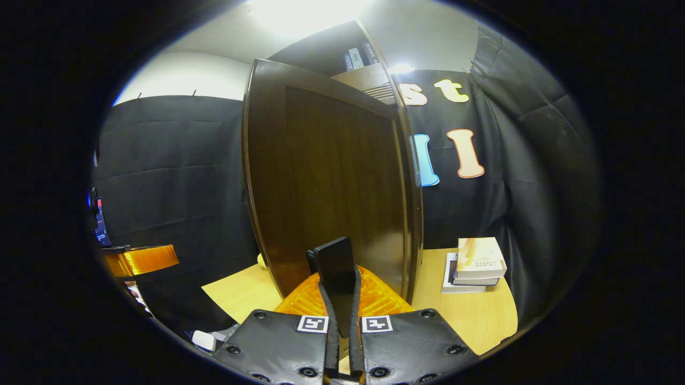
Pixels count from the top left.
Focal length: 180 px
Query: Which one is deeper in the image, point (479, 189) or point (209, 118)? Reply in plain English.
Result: Comparing point (209, 118) with point (479, 189), the object at greater depth is point (209, 118).
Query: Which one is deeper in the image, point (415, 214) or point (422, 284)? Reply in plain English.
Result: Comparing point (422, 284) with point (415, 214), the object at greater depth is point (422, 284).
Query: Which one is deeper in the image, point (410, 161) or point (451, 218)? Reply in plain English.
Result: Comparing point (451, 218) with point (410, 161), the object at greater depth is point (451, 218).
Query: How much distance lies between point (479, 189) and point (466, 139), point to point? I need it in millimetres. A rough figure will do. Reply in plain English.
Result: Point (479, 189) and point (466, 139) are 321 mm apart.
